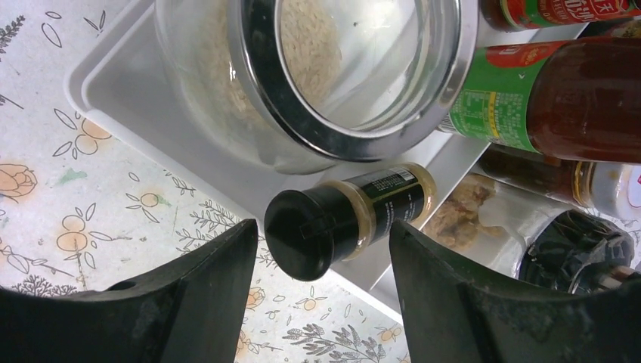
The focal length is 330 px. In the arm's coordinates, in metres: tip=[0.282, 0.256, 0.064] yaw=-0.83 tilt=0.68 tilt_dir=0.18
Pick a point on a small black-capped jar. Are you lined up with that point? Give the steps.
Small black-capped jar: pixel (328, 219)
Spot straight below the gripper: (321, 225)
Gap right in the image ≈ -0.003 m
Gap up in the image ≈ 0.009 m
Image right, in the arm's axes = (cos(yaw), sin(yaw)) = (cos(-0.83), sin(-0.83)) = (0.675, -0.738)
Image up, in the arm's axes = (-sin(yaw), cos(yaw)) = (0.738, 0.675)
Move = gap right * image right + gap up * image up = -0.003 * (0.675, -0.738) + 0.009 * (0.738, 0.675) = (0.005, 0.008) m
New position = tip + move = (0.282, 0.256) + (0.005, 0.008) = (0.287, 0.264) m
Distance to move = sqrt(0.005^2 + 0.008^2) = 0.009 m
Lined up (within 0.02 m)? 0.009 < 0.02, so yes
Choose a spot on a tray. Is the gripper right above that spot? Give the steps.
Tray: pixel (139, 105)
Spot straight below the gripper: (321, 225)
Gap right in the image ≈ -0.071 m
Gap up in the image ≈ 0.053 m
Image right, in the arm's axes = (cos(yaw), sin(yaw)) = (cos(-0.83), sin(-0.83)) = (0.675, -0.738)
Image up, in the arm's axes = (-sin(yaw), cos(yaw)) = (0.738, 0.675)
Move = gap right * image right + gap up * image up = -0.071 * (0.675, -0.738) + 0.053 * (0.738, 0.675) = (-0.009, 0.088) m
New position = tip + move = (0.282, 0.256) + (-0.009, 0.088) = (0.273, 0.344) m
Distance to move = sqrt((-0.009)^2 + 0.088^2) = 0.088 m
Lined up (within 0.02 m)? 0.088 >= 0.02, so no
